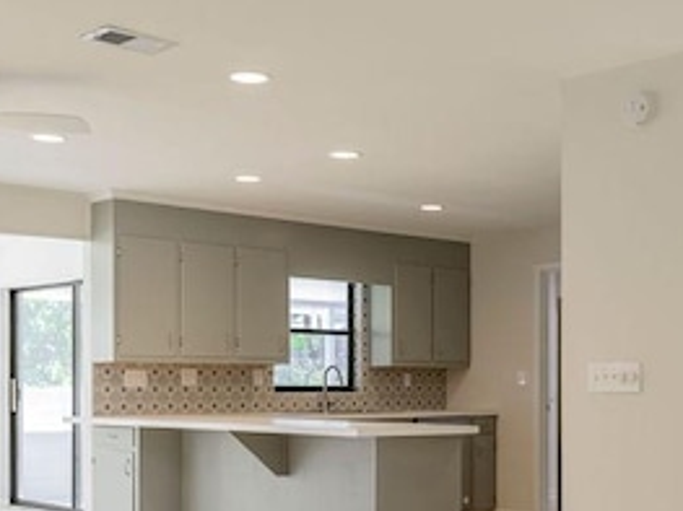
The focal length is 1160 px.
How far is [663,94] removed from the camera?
432 cm

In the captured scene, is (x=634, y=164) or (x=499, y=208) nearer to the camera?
(x=634, y=164)

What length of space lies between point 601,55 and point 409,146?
191cm

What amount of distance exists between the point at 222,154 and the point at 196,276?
1714mm

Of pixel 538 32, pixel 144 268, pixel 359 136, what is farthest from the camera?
pixel 144 268

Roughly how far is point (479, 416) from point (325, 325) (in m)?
1.43

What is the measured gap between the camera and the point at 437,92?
4.95 meters

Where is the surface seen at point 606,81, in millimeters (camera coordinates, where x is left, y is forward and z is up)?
(-1039, 4527, 683)

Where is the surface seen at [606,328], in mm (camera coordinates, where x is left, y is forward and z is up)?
(-1038, 4456, -282)

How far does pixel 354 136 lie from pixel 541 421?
388cm

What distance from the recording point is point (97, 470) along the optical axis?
7.64m

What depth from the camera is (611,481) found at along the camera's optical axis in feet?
14.3

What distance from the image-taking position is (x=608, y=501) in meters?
4.37

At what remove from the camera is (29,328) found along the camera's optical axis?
10.3m

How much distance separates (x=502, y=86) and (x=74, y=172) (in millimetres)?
3120

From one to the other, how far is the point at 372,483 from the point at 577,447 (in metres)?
1.51

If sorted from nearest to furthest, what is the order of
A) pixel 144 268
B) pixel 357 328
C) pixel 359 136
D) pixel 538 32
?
pixel 538 32 → pixel 359 136 → pixel 144 268 → pixel 357 328

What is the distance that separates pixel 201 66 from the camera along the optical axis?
466 cm

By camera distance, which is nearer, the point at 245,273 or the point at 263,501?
the point at 263,501

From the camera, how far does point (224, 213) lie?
817 cm

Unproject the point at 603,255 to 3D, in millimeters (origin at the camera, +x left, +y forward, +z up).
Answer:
(-1031, 4491, 3)

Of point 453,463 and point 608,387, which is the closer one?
point 608,387

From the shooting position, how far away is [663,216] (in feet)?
14.0
